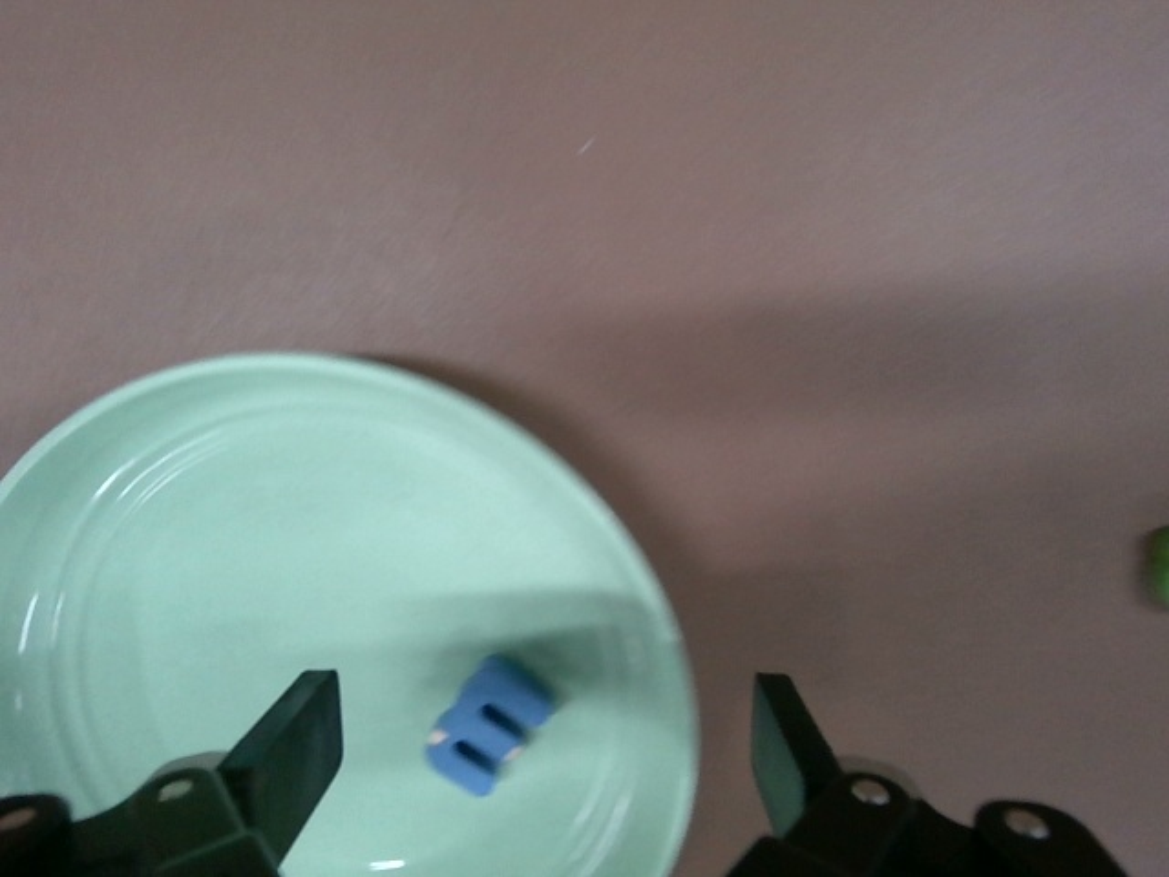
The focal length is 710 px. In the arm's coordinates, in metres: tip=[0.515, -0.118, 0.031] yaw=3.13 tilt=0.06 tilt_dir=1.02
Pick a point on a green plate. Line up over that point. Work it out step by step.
Green plate: at (220, 547)
Where the gripper would land: (557, 650)
Error right in the image ≈ -0.094 m
Error up in the image ≈ 0.031 m
Image right, in the arm's axes = (cos(yaw), sin(yaw)) = (cos(3.13), sin(3.13)) = (-1.000, 0.012)
Image up, in the arm's axes = (-sin(yaw), cos(yaw)) = (-0.012, -1.000)
Move = error right × image right + error up × image up = -0.094 × (-1.000, 0.012) + 0.031 × (-0.012, -1.000) = (0.094, -0.032) m
Goal = tip + move = (0.515, -0.118) + (0.094, -0.032) = (0.609, -0.150) m
Distance to move = √(0.094² + (-0.032)²) = 0.099 m
Lined up before moving (within 0.02 m)? 0.099 ≥ 0.02, so no
